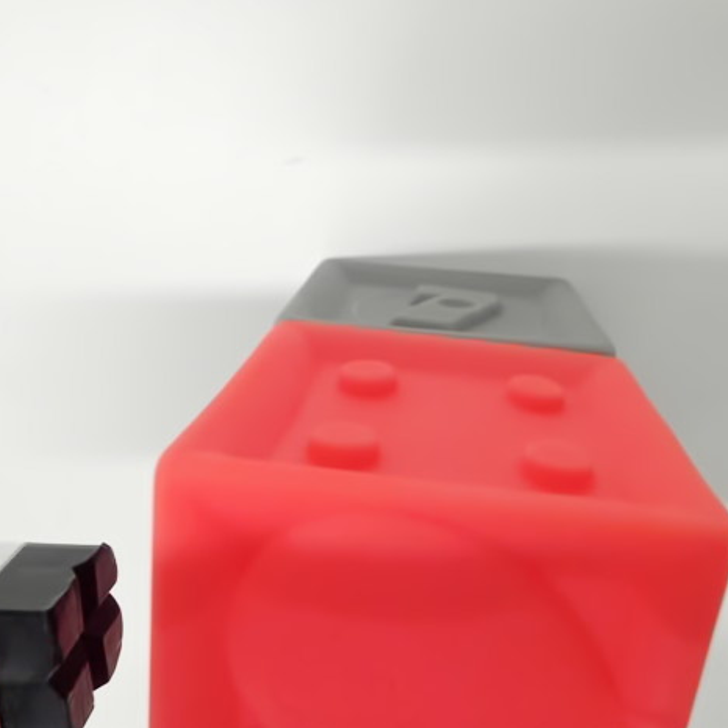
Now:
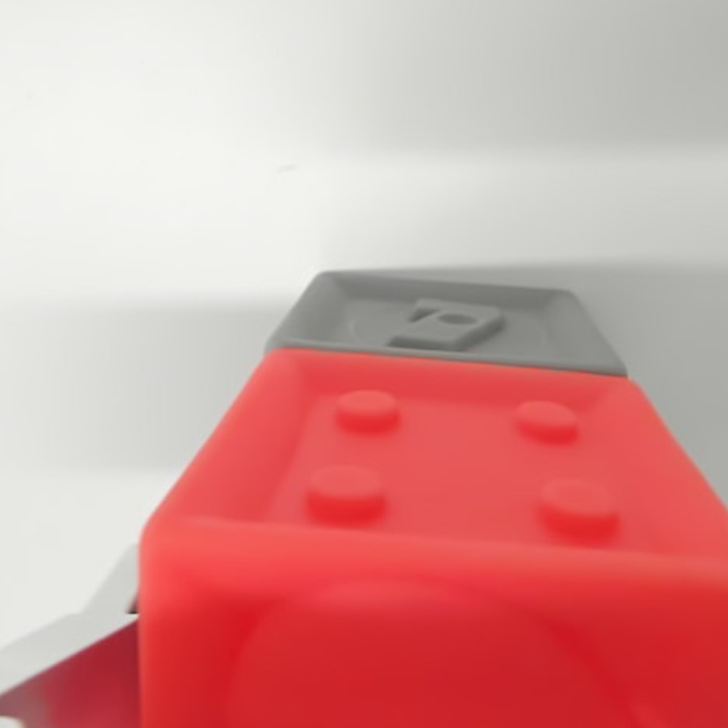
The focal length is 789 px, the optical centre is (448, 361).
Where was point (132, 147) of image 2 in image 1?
[140, 138]
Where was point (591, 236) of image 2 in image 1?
[585, 224]
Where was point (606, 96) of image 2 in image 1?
[600, 88]
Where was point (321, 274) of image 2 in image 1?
[325, 260]
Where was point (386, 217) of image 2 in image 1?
[387, 206]
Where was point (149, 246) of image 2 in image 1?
[156, 234]
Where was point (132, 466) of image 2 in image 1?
[139, 449]
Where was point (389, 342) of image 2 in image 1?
[391, 322]
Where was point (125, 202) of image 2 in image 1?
[134, 191]
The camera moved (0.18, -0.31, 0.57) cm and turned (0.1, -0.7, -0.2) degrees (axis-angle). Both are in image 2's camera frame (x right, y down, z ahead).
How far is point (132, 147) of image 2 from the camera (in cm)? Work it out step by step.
In image 1: (140, 138)
Lens distortion: small
With the camera's turn undone = (140, 138) rotated by (-0.1, 0.7, 0.2) degrees = (152, 139)
Disparity in x = 152 − 132 = 20 px
Pixels from centre = 152 − 448 = -296 px
Depth = (focal length × move right − pixels from centre × move ahead) ÷ disparity = (789 × 0.18 − (-296) × 0.57) ÷ 20 = (142.02 − (-168.72)) ÷ 20 = 310.74 ÷ 20 = 15.5 cm
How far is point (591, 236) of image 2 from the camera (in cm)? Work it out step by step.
In image 1: (585, 224)
Lens distortion: small
With the camera's turn undone = (585, 224) rotated by (-0.1, 0.7, 0.2) degrees = (595, 226)
Disparity in y = 226 − 236 = -10 px
Pixels from centre = 226 − 361 = -135 px
Depth = (focal length × move down − pixels from centre × move ahead) ÷ disparity = (789 × (-0.31) − (-135) × 0.57) ÷ (-10) = (-244.59 − (-76.95)) ÷ (-10) = -167.64 ÷ (-10) = 16.8 cm
